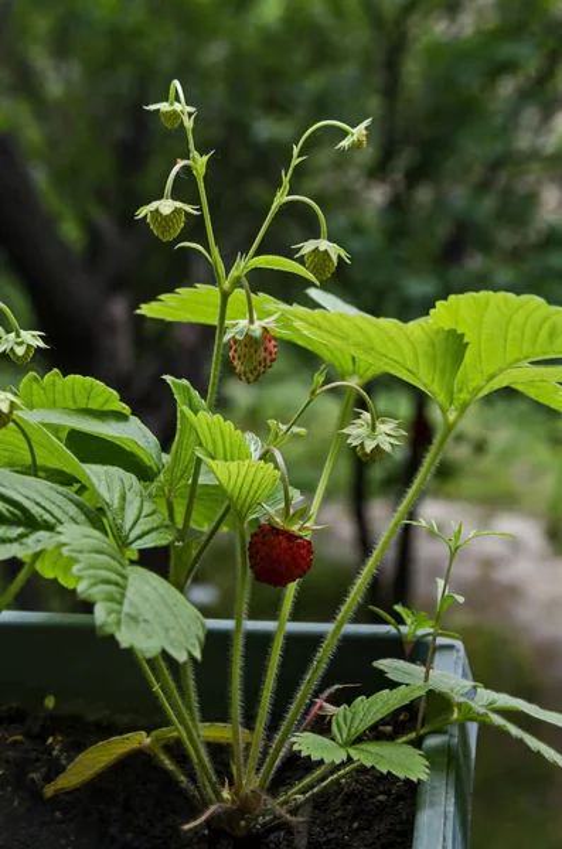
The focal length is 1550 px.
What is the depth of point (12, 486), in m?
0.296
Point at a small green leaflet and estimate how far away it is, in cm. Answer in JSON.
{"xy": [132, 599], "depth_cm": 27.4}
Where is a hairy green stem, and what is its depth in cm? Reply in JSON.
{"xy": [290, 599], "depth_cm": 34.1}
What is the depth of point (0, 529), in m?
0.289
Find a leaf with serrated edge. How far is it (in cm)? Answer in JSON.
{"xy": [265, 309], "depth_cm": 32.7}
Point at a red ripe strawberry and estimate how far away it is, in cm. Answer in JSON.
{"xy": [279, 555], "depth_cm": 30.6}
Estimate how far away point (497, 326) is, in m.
0.299
